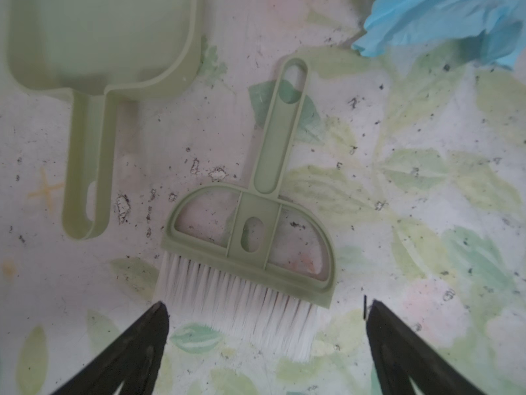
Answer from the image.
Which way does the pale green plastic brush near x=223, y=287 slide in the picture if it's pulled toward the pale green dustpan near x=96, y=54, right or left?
left

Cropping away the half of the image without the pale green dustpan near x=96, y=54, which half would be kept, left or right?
left

